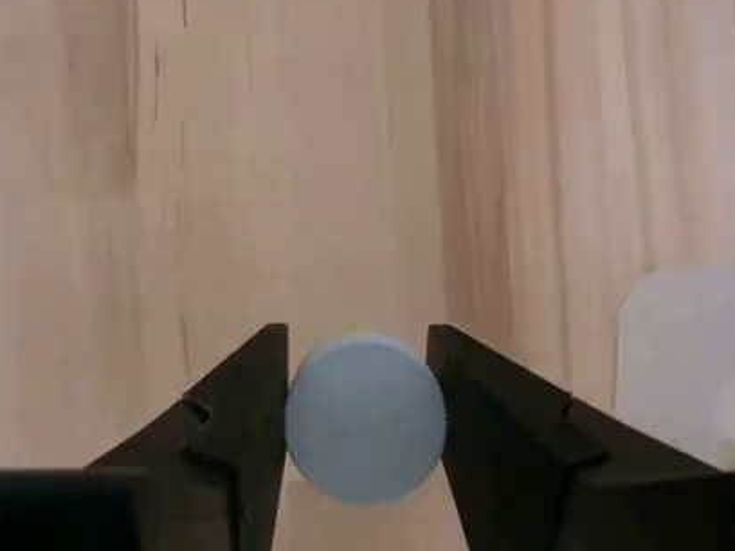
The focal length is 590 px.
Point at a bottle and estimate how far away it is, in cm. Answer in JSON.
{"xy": [364, 418], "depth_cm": 9.6}
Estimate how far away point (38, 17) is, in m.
0.20
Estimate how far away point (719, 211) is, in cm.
25.1
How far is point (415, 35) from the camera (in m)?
0.23
